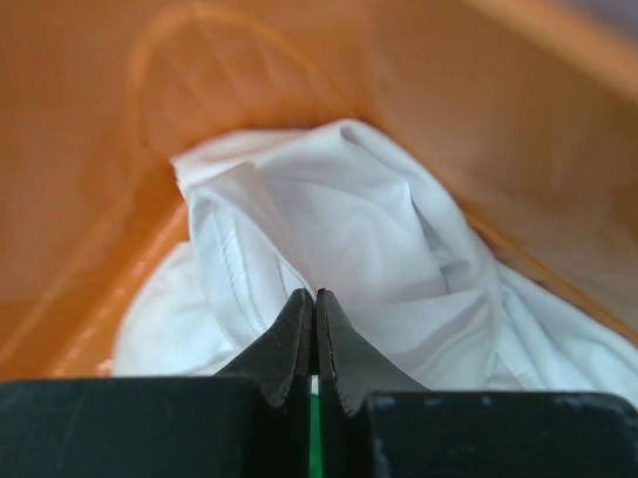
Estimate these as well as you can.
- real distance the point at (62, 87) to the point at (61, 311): 0.12 metres
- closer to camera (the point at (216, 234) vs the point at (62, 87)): the point at (62, 87)
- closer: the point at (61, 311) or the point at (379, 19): the point at (379, 19)
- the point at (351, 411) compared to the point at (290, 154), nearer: the point at (351, 411)
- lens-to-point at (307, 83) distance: 0.16 metres
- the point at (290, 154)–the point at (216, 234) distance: 0.04 metres
